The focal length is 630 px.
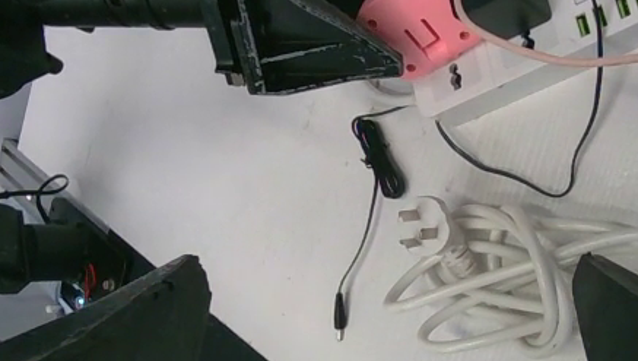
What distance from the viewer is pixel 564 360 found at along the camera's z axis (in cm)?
33.6

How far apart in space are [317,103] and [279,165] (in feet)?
0.21

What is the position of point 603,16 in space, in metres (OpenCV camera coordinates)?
(0.147, -0.085, 0.310)

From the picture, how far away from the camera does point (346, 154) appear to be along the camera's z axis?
18.52 inches

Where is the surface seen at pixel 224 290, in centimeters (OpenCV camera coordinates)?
(-8.1, 9.6, 56.1)

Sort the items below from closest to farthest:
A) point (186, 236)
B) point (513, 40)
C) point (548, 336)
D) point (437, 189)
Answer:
point (548, 336)
point (513, 40)
point (437, 189)
point (186, 236)

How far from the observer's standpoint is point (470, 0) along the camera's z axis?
0.32m

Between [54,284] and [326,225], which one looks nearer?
[326,225]

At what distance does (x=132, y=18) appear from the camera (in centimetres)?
36.2

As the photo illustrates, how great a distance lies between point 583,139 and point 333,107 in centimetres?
20.2

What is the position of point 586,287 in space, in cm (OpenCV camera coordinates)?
(6.0, 2.4, 13.6)

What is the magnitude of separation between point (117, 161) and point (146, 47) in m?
0.13

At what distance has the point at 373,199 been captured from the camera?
44.5cm

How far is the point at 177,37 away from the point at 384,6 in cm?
35.2

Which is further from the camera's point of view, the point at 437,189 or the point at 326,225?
the point at 326,225

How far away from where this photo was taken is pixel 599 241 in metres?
0.30

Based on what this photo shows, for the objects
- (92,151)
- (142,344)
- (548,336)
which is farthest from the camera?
(92,151)

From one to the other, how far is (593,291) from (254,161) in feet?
1.42

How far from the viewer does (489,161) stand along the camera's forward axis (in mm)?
382

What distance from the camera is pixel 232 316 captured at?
21.61 inches

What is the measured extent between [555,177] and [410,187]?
105 mm

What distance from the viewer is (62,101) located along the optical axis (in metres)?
0.83

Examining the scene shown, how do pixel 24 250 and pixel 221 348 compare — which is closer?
pixel 221 348
